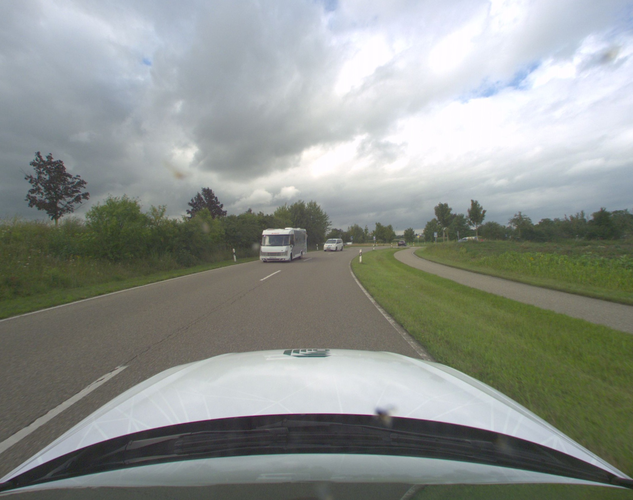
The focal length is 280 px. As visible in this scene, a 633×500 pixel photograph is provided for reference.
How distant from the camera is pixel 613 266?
11.6 meters

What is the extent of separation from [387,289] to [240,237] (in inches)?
874

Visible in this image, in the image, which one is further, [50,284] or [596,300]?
[50,284]

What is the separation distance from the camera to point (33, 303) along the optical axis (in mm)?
6634

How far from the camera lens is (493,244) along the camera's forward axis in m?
47.5

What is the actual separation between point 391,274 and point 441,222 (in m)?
38.1

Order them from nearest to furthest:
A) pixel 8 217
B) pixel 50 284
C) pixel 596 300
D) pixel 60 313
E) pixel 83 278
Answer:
pixel 60 313, pixel 596 300, pixel 50 284, pixel 83 278, pixel 8 217

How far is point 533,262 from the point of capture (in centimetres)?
1417

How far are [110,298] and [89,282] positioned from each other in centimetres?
411

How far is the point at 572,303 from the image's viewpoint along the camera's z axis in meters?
7.55

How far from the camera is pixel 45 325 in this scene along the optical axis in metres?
4.89

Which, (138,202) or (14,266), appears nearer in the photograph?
(14,266)

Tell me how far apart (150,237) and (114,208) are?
3.97 meters

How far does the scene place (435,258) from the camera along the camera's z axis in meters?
24.6

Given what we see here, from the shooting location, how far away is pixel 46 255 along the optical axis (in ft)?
34.8

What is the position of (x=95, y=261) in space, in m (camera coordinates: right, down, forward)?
(-9.89, 0.53, 12.19)

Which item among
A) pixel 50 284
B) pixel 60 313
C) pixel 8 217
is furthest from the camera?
pixel 8 217

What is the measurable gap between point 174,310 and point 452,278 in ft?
36.1

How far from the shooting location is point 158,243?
1703 centimetres

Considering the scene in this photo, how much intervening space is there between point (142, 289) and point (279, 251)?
42.2 ft

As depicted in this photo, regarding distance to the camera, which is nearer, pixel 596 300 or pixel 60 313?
pixel 60 313

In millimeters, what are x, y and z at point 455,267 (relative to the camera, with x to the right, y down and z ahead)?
(8490, 1020, 17890)

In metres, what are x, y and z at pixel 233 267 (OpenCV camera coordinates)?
(-4.99, 1.03, 16.72)
